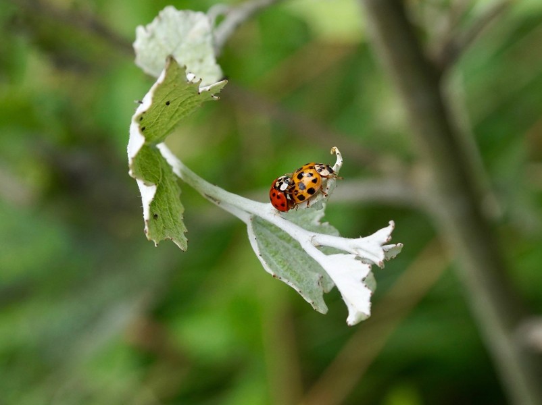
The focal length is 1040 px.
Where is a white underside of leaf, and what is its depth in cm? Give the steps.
Pixel: (178, 44)
Endpoints: (136, 32), (214, 54)
Size in pixels = √((214 − 136)² + (54 − 32)²) = 81 px
True size ≈ 1.4 cm
Distance from the camera = focal length × true size / size in pixels = 1040 × 1.4 / 81 = 18.0 cm
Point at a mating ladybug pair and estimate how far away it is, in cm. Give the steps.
Pixel: (299, 185)
Endpoints: (271, 202), (330, 167)
Size in pixels = √((330 − 271)² + (202 − 167)²) = 69 px
True size ≈ 1.1 cm
Distance from the camera = focal length × true size / size in pixels = 1040 × 1.1 / 69 = 16.6 cm
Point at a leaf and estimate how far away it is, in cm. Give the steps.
Pixel: (151, 158)
Endpoints: (155, 243), (172, 58)
Size in pixels = √((172 − 155)² + (243 − 58)²) = 186 px
True size ≈ 2.6 cm
Distance from the camera = focal length × true size / size in pixels = 1040 × 2.6 / 186 = 14.5 cm
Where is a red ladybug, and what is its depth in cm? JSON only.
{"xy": [282, 194], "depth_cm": 15.7}
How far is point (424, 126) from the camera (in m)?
0.23
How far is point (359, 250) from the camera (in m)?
0.14
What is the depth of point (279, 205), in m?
0.15
